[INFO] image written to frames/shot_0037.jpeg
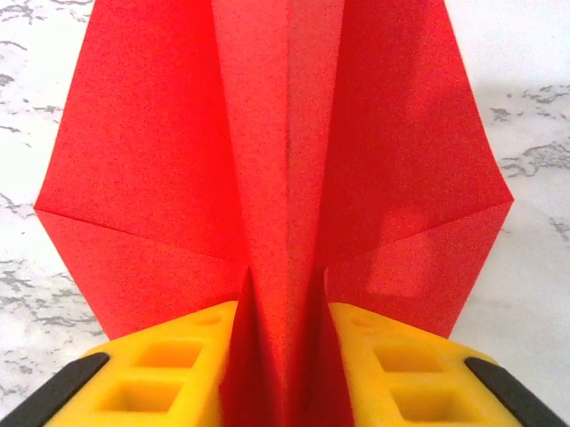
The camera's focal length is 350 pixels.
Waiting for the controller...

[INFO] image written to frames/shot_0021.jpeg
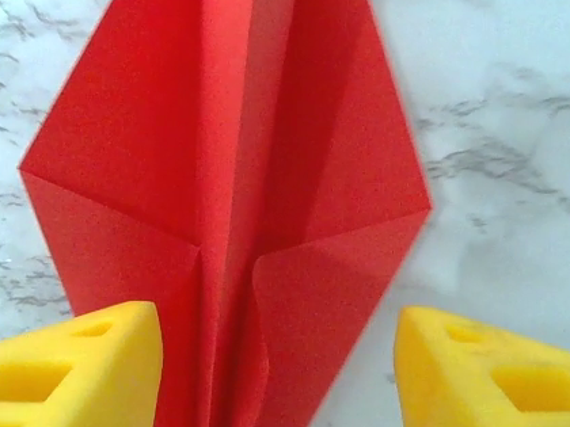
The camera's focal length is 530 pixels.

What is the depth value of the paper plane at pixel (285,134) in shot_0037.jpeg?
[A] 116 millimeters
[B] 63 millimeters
[B]
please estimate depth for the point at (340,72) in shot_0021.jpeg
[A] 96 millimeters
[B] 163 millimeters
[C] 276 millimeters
[B]
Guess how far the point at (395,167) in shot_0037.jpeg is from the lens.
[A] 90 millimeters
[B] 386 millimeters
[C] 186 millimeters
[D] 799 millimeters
[A]
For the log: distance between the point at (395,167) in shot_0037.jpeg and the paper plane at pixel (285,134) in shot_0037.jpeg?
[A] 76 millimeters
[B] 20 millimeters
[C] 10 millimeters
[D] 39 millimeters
[D]
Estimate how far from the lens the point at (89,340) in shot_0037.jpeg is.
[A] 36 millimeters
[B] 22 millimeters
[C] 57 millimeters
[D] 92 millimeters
[D]
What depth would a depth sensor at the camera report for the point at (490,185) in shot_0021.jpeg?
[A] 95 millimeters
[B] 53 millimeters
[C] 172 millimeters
[C]
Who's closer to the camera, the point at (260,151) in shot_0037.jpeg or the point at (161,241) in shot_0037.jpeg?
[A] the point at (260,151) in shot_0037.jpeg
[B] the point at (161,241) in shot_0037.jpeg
[A]
